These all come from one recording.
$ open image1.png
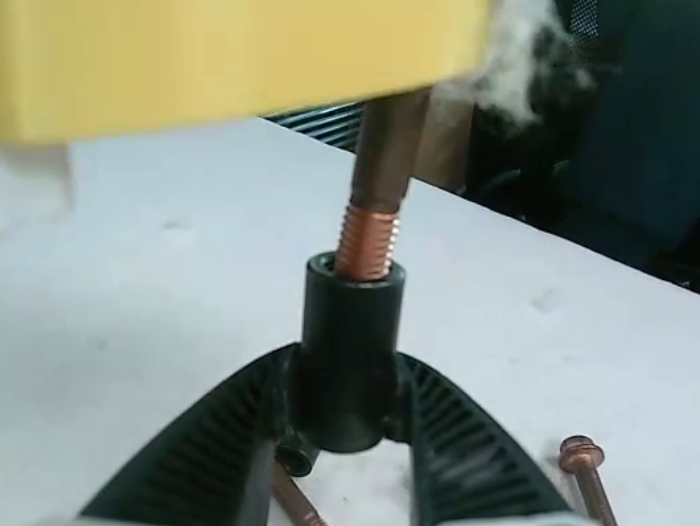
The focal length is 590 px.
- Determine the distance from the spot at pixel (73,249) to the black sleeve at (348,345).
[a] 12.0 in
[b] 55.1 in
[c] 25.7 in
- a
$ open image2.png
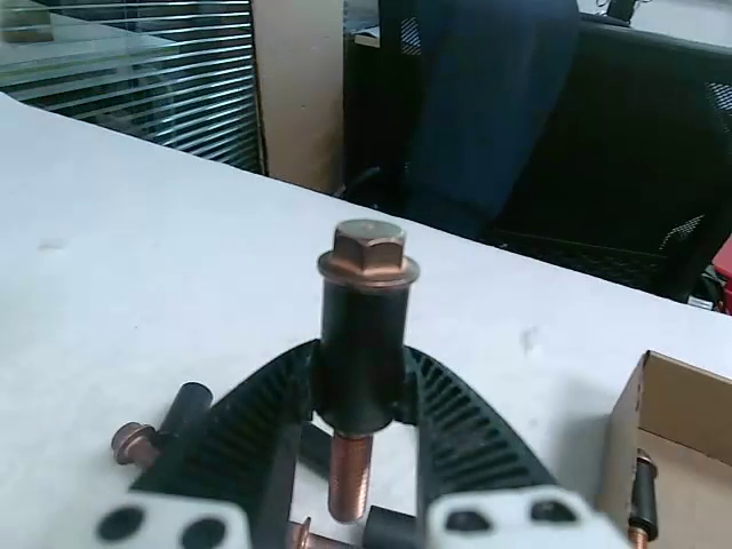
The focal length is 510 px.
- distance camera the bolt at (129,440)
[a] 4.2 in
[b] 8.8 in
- b
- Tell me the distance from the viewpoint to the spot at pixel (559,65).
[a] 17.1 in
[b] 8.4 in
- a
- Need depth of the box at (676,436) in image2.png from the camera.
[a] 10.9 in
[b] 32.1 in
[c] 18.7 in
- a
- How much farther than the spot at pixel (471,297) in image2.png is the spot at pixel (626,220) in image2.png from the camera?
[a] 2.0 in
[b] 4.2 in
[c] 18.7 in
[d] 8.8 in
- d
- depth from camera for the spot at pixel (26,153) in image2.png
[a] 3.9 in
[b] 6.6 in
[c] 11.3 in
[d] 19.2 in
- d
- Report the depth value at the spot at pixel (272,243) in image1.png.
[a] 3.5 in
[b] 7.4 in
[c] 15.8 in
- c
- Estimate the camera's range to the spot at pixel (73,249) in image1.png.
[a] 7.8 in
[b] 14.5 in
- b
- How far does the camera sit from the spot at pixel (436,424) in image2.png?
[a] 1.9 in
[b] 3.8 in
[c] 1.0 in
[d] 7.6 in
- b
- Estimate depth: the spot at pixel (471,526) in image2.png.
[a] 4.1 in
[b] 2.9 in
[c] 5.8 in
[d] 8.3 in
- b
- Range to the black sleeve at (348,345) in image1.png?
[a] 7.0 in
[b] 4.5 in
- b
